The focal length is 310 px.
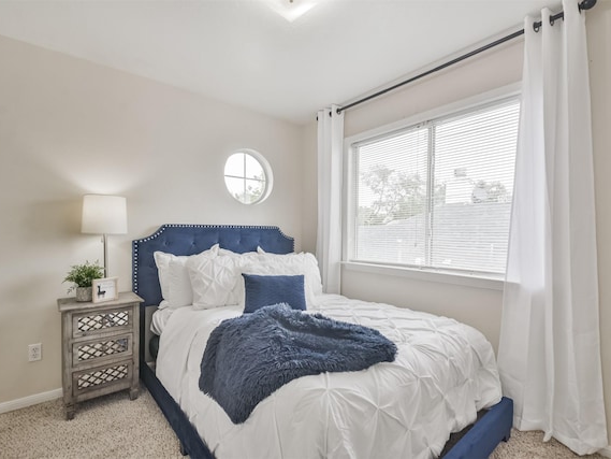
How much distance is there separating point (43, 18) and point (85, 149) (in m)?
0.85

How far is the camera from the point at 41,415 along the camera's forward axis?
1.99 m

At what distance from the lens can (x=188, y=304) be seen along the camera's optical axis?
7.81 ft

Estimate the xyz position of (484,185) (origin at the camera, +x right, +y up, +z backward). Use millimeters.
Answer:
(1328, 327, -2348)

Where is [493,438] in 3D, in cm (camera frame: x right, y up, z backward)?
(99, -110, -167)

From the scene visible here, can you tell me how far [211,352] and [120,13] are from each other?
2.10 meters

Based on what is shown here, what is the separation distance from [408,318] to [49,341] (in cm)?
259

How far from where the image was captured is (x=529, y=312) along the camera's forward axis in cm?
198

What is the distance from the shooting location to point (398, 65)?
252 cm

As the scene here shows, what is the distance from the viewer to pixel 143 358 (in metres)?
2.49

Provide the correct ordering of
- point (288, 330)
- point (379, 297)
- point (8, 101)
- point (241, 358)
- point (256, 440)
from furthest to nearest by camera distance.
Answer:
point (379, 297)
point (8, 101)
point (288, 330)
point (241, 358)
point (256, 440)

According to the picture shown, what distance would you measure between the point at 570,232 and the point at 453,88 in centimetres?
135

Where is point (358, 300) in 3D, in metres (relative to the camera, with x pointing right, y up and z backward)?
(0.48, -0.66, -2.87)

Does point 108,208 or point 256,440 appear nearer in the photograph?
point 256,440

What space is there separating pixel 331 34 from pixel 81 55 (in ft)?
6.24

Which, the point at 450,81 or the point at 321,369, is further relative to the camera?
the point at 450,81

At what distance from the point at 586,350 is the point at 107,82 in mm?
3775

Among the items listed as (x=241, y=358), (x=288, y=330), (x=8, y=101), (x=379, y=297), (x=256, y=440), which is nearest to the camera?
(x=256, y=440)

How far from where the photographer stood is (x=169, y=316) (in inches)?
89.9

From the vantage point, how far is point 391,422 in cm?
122

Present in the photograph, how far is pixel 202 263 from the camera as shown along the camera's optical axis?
7.85 feet

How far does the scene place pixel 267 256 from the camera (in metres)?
2.78

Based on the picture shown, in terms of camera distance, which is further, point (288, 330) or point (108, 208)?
point (108, 208)
